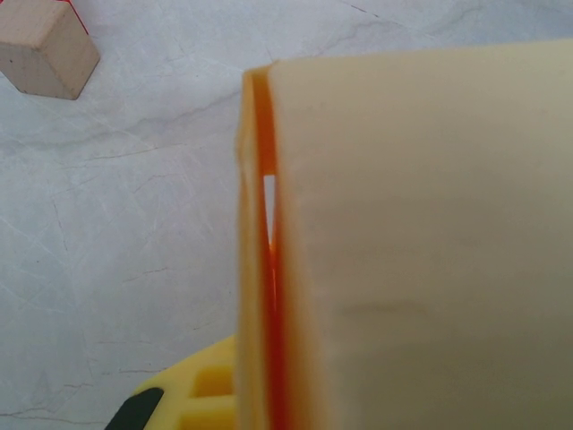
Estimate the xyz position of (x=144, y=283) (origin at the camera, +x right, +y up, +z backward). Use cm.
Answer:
(-5.0, -2.5, -12.8)

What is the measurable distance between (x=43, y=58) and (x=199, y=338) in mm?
133

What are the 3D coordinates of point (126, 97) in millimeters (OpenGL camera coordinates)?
(-75, 57, -168)

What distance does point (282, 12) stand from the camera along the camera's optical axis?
195 mm

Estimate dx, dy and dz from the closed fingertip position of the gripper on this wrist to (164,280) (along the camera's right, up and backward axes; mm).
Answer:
(-44, 11, -36)

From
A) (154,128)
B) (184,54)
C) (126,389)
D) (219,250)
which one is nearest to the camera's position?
(126,389)

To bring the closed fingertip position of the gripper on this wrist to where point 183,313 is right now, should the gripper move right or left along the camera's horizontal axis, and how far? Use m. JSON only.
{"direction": "left", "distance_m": 0.035}

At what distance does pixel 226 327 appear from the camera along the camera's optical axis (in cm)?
12.1

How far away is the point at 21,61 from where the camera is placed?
0.15 m

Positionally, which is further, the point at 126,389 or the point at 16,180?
the point at 16,180

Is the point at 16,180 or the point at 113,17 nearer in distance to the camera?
the point at 16,180

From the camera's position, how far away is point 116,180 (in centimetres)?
14.8

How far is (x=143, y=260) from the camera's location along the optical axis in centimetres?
13.2

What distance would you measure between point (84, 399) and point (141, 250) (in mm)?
52

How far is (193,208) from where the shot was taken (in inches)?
5.58

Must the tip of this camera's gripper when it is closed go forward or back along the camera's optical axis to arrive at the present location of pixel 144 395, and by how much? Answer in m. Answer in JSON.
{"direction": "back", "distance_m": 0.032}

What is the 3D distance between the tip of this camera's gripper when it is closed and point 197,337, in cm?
4.1

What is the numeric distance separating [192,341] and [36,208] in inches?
3.42

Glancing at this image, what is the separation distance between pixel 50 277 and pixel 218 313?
0.07m

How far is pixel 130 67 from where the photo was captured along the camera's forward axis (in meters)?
0.18

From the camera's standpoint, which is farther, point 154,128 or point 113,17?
point 113,17

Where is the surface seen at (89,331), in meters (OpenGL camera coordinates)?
(-0.066, -0.040, -0.121)

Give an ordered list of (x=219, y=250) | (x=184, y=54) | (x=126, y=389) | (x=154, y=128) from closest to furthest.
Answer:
(x=126, y=389), (x=219, y=250), (x=154, y=128), (x=184, y=54)

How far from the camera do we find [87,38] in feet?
0.55

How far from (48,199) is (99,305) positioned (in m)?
0.05

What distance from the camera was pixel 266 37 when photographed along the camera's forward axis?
0.19 metres

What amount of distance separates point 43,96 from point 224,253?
0.406ft
